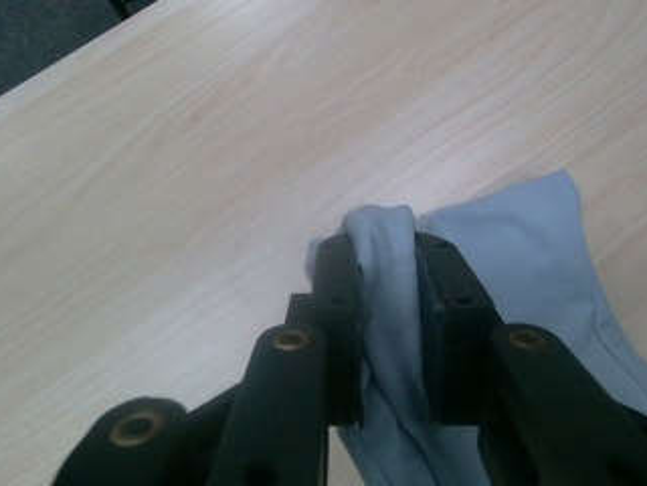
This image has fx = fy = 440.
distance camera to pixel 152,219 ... 31.7cm.
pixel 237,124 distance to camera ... 33.1cm.
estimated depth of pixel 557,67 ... 32.3cm.
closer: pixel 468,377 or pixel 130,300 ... Pixel 468,377.
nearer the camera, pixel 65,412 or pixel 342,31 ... Pixel 65,412.
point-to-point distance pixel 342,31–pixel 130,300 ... 25.6cm.
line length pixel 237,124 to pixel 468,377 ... 29.0cm.
